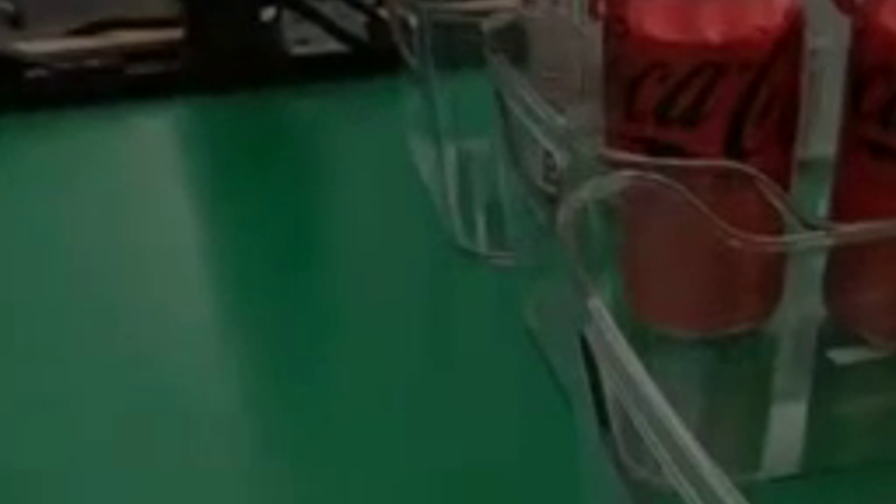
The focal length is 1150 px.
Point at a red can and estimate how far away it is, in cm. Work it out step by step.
Pixel: (708, 19)
Endpoints: (607, 135), (792, 146)
Size in the image = sqrt((792 - 607)^2 + (146 - 135)^2) = 185 px
Real size: about 5.9 cm
Depth = focal length * real size / size in the image = 1150 * 5.9 / 185 = 36.7 cm
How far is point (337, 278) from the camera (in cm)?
46.3
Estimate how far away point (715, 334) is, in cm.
35.7
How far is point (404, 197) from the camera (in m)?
0.531
